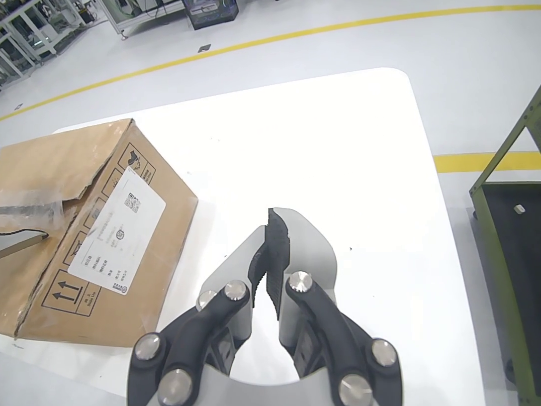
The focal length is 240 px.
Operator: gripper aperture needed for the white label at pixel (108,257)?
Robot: 0.069 m
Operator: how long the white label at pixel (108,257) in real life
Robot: 0.127 m
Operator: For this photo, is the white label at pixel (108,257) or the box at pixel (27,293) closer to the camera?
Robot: the box
